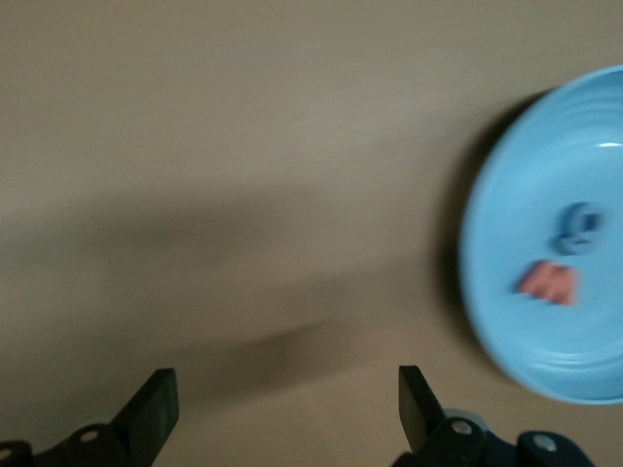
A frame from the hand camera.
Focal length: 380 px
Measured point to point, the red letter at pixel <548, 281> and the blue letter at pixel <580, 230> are 3.7 cm apart.
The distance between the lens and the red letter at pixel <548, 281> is 22.8 cm.
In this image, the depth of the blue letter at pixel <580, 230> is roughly 22.8 cm.
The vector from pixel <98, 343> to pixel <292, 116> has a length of 16.4 cm.
